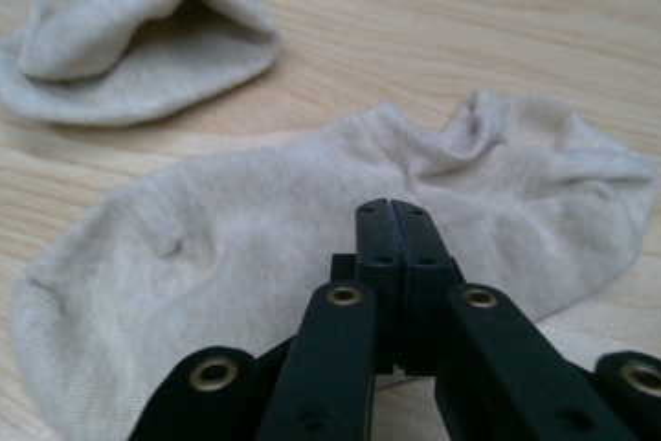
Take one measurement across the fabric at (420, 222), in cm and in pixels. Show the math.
Real size ≈ 17.9 cm
Edge pixels: (14, 339), (643, 159)
Apparent size = √((643 − 14)² + (339 − 159)²) = 654 px
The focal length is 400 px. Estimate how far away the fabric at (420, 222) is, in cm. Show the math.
Depth = focal length × real size ÷ apparent size = 400 × 17.9 ÷ 654 = 10.9 cm
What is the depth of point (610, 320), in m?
0.112
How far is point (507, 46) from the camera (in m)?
0.163
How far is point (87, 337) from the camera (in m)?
0.099
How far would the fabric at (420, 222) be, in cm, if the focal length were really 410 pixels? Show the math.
Depth = focal length × real size ÷ apparent size = 410 × 17.9 ÷ 654 = 11.2 cm
